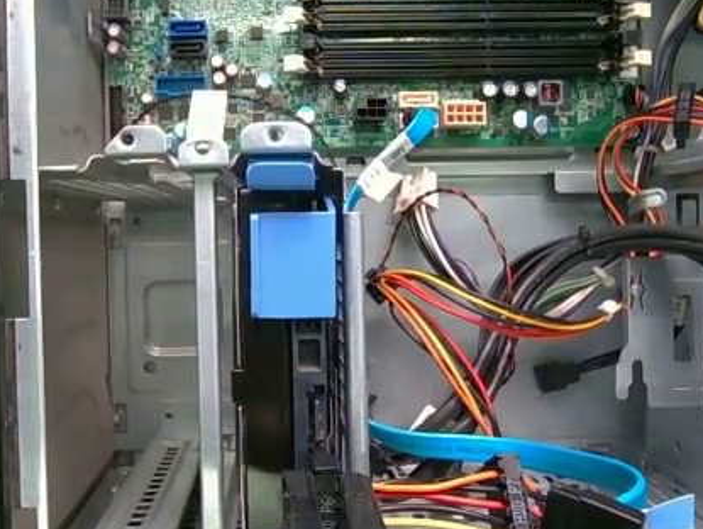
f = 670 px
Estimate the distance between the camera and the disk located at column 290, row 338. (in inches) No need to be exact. 7in.
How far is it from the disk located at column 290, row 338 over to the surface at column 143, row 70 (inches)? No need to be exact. 7in.
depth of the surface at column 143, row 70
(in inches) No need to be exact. 12in.
